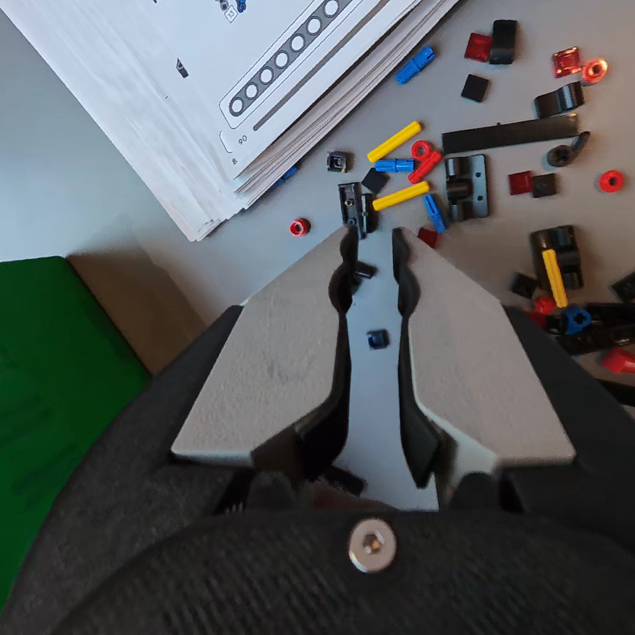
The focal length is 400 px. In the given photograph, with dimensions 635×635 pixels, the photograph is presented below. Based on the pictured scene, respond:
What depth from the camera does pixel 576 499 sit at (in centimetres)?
5.7

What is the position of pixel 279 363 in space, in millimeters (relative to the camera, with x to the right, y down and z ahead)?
(-7, 9, 84)

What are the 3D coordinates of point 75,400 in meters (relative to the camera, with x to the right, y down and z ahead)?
(-0.098, 0.032, 0.190)

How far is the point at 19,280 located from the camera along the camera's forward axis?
0.195m

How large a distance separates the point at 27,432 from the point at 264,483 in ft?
0.468

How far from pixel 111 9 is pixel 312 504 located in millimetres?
232

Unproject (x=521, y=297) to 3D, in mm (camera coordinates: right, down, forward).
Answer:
(84, -8, 152)

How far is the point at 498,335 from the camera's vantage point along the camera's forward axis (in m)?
0.083

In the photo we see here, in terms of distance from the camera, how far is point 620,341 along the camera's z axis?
5.31 inches

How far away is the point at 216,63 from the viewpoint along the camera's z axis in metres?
0.150

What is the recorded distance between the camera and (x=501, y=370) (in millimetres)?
76

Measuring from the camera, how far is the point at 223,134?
0.153 m

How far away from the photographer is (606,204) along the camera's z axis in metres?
0.129

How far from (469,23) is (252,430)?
0.149 meters

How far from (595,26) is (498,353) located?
0.409 feet

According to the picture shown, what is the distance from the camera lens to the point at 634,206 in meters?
0.126
